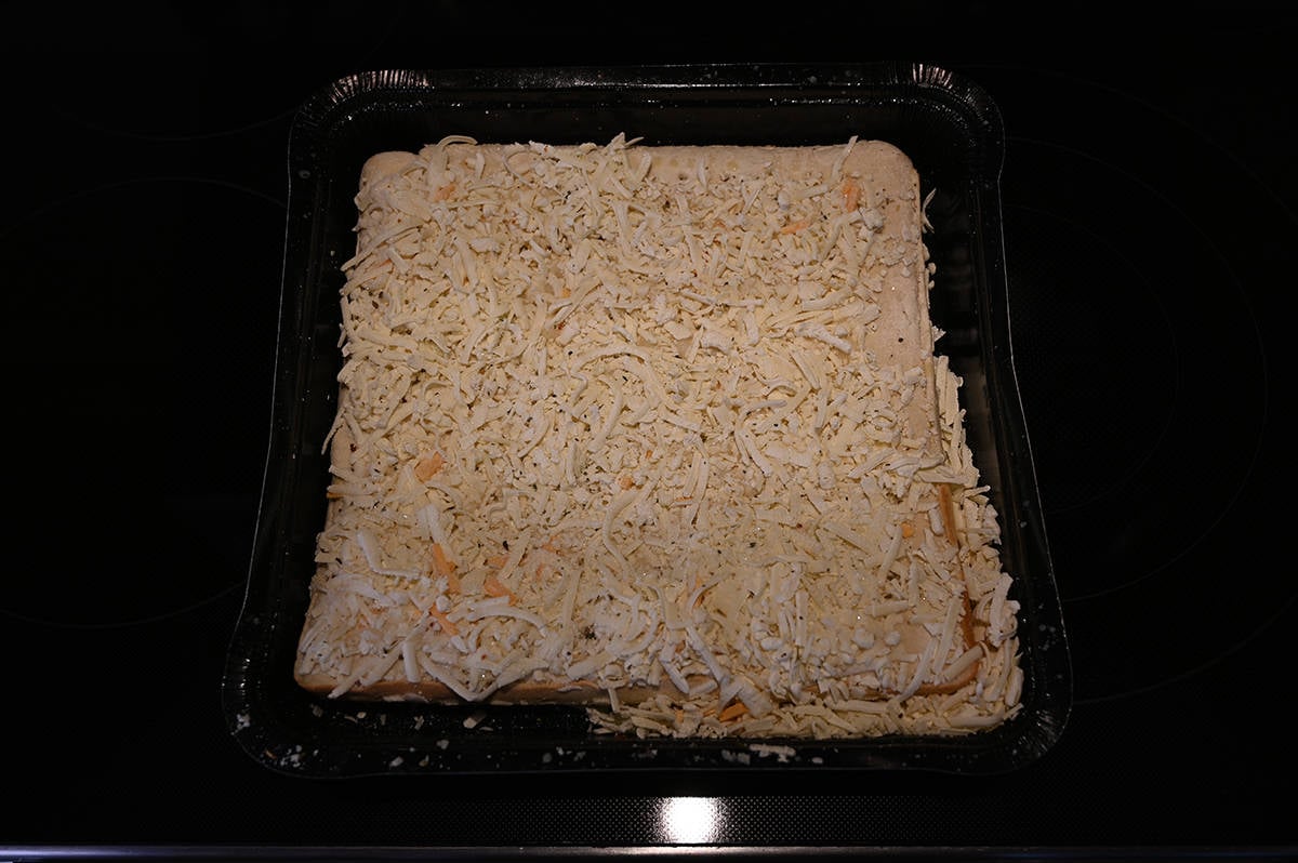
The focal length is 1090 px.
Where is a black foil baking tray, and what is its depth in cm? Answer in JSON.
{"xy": [651, 115], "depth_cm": 37.9}
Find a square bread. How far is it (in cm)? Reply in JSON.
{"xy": [658, 447], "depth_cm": 33.8}
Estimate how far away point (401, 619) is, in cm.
32.5
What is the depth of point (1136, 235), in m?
0.391
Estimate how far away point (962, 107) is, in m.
0.373
